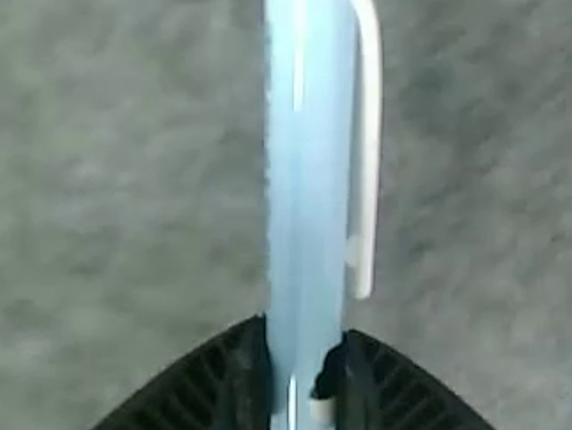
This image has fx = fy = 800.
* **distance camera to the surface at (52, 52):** 14.0 cm
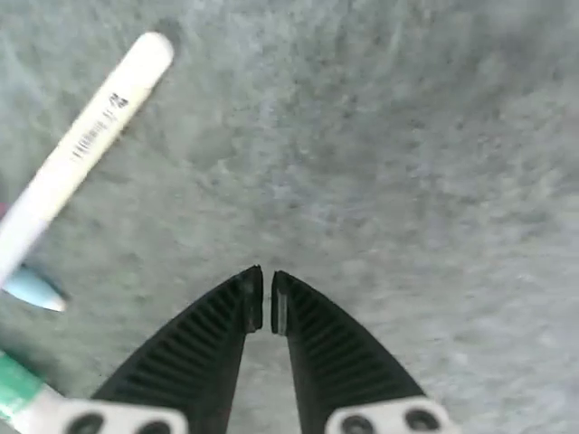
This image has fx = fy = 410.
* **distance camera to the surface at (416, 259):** 16.5 cm
